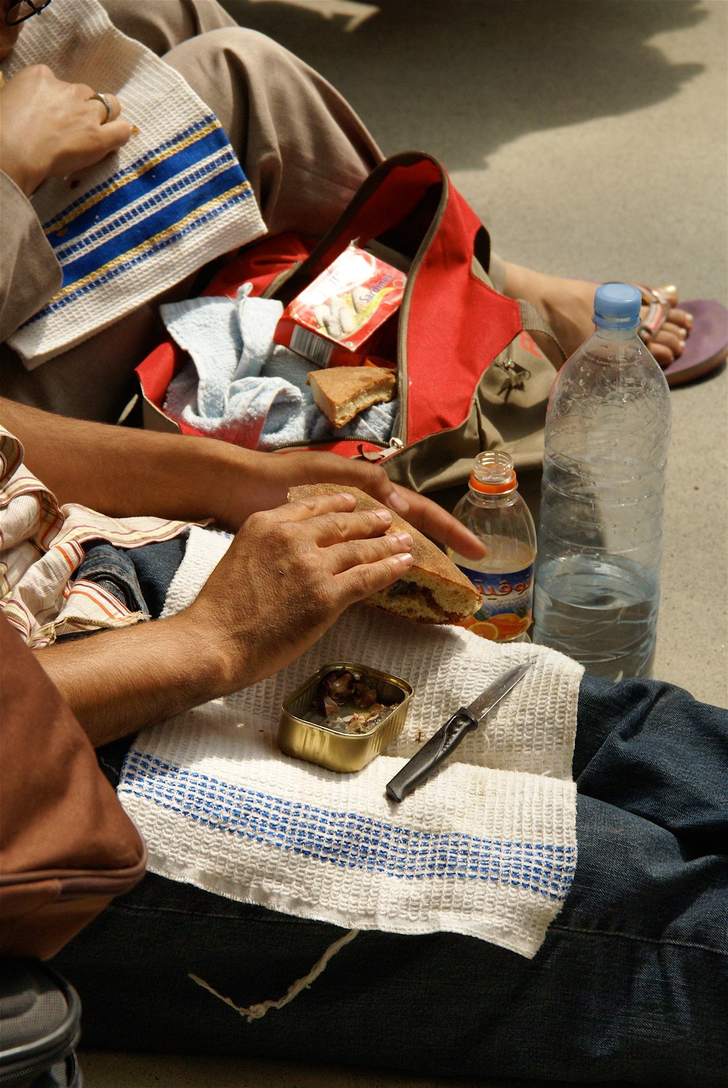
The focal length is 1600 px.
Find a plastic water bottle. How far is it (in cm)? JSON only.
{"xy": [605, 498], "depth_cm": 138.0}
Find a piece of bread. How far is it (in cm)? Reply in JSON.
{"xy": [421, 579], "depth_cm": 108.7}
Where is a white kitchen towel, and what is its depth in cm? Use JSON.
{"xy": [347, 818], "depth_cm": 99.1}
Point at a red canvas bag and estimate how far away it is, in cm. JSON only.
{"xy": [434, 328], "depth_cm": 131.9}
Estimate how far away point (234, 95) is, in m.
1.390
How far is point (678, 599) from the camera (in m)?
1.413
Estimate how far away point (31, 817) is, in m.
0.836
